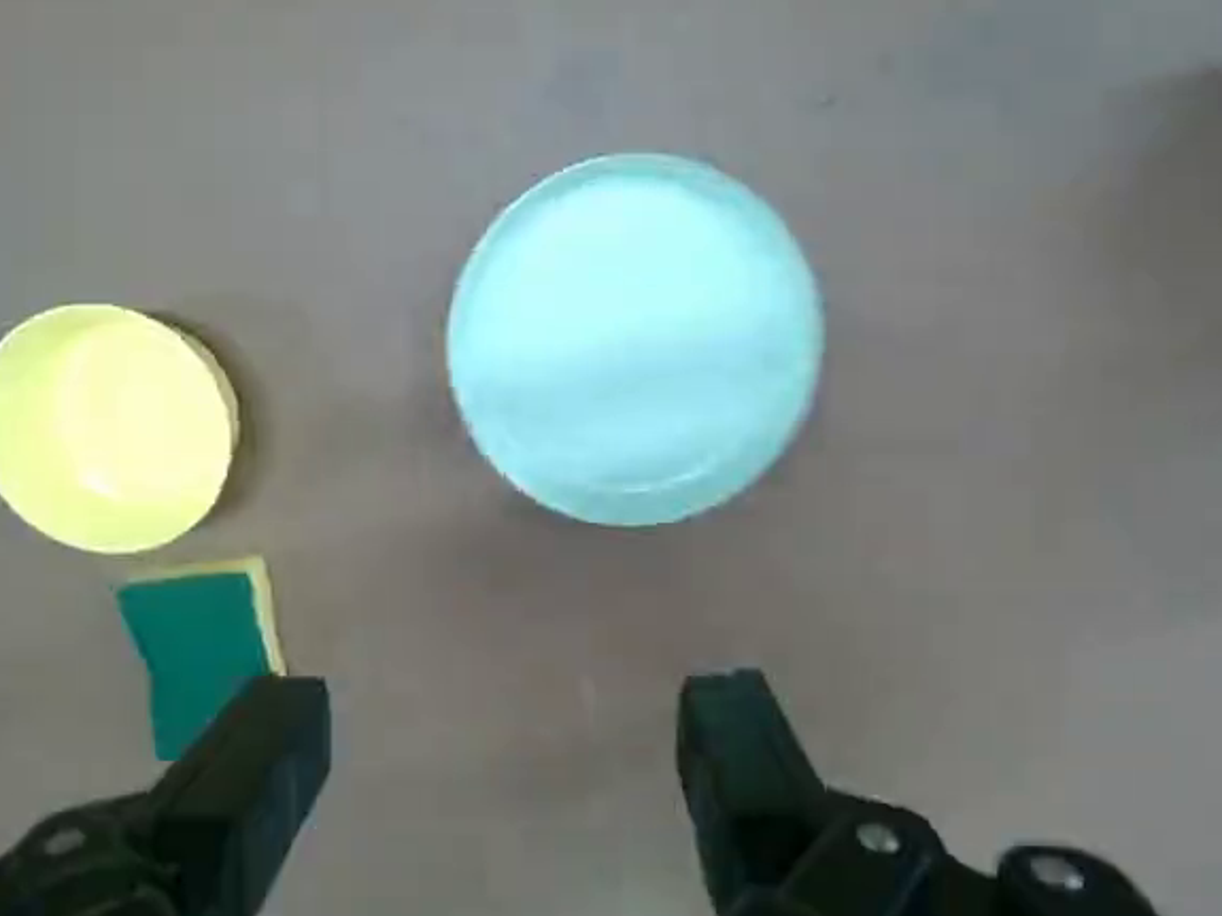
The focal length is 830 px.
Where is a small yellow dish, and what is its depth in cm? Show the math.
Location: (103, 409)
Edges: (63, 543), (140, 313)
Span in pixels = √((140 − 63)² + (543 − 313)²) = 243 px
True span ≈ 11.7 cm
Depth = focal length × true span ÷ span in pixels = 830 × 11.7 ÷ 243 = 40.0 cm
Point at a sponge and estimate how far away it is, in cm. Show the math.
Location: (202, 621)
Edges: (150, 669), (278, 636)
Span in pixels = √((278 − 150)² + (669 − 636)²) = 132 px
True span ≈ 7.2 cm
Depth = focal length × true span ÷ span in pixels = 830 × 7.2 ÷ 132 = 45.3 cm
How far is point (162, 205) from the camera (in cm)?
40.4
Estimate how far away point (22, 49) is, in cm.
38.7
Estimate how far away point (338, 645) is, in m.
0.453
